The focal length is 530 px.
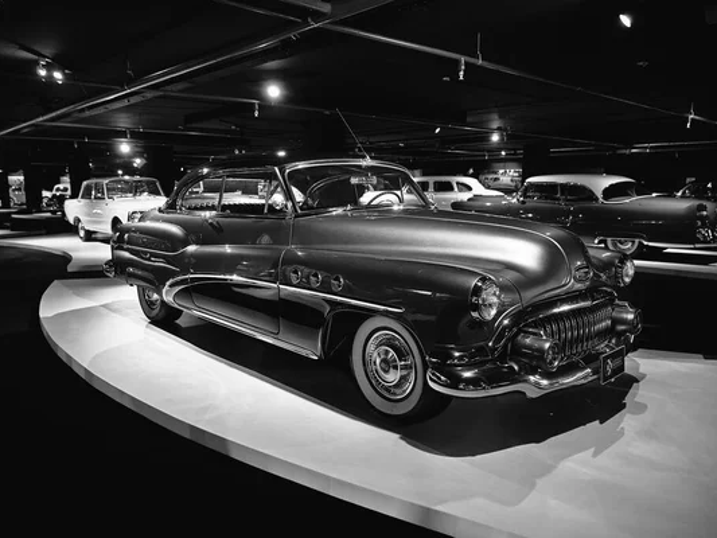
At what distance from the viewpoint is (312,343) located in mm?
3688

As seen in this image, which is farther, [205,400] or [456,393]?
[205,400]

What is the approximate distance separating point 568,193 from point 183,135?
1708 cm

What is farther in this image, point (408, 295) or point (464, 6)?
point (464, 6)

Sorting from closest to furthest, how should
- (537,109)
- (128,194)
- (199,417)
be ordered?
(199,417) < (128,194) < (537,109)

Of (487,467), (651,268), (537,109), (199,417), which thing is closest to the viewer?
(487,467)

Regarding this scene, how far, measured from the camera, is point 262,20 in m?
7.42

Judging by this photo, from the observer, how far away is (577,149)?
2775cm

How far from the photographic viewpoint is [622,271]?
388 cm

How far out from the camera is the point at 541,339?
9.72 feet

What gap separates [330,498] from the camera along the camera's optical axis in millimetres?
2682

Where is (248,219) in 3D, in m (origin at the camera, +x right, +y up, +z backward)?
(-0.89, 0.40, -4.32)

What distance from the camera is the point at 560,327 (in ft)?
10.4

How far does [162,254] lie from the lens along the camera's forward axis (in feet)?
16.8

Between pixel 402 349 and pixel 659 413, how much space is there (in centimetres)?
174

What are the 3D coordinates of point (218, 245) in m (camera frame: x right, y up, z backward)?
(-1.19, 0.20, -4.53)

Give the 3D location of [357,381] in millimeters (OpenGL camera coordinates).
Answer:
(-9, -758, -3596)

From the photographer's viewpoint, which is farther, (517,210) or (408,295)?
(517,210)

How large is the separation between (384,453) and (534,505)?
2.75 ft

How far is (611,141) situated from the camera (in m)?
23.8

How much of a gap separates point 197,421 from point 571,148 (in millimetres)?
27619

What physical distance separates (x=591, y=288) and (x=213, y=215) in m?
3.13

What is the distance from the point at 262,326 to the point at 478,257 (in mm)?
1749
